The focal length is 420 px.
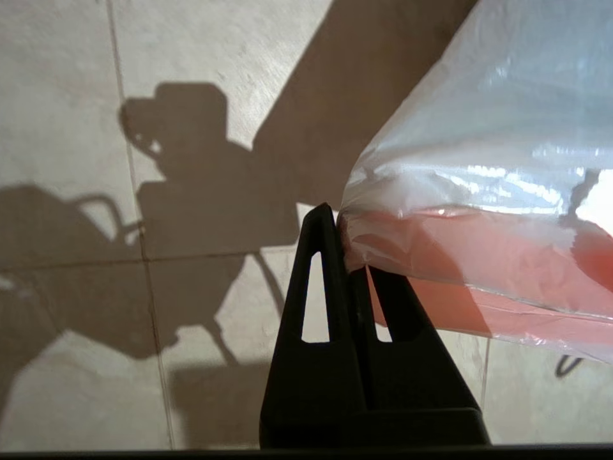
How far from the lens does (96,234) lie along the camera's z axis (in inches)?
12.91

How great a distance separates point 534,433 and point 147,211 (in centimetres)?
44.3

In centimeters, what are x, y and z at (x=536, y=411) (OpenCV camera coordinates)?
(23.6, 18.6, 42.3)

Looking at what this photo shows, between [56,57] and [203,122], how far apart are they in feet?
0.363

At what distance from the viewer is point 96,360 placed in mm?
355

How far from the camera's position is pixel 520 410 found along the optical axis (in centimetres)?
42.0

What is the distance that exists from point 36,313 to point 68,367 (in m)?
0.056

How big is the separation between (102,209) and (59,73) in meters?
0.103

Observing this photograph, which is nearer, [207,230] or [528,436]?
[207,230]

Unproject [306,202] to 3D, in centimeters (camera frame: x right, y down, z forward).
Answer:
(0.0, -2.3, 34.8)

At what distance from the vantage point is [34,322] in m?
0.338

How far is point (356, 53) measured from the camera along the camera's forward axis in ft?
1.069

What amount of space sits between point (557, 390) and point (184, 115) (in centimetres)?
44.4

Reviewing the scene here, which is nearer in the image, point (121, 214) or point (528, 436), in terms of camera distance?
point (121, 214)

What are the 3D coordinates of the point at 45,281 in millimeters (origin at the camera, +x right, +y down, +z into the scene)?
(-214, 42, 331)

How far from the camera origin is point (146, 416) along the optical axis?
1.233 ft

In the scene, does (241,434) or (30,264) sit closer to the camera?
(30,264)

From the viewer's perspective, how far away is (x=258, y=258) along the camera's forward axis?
35.3 cm

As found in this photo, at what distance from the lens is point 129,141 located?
0.314 metres

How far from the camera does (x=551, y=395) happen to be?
1.381ft

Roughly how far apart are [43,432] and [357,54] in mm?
426
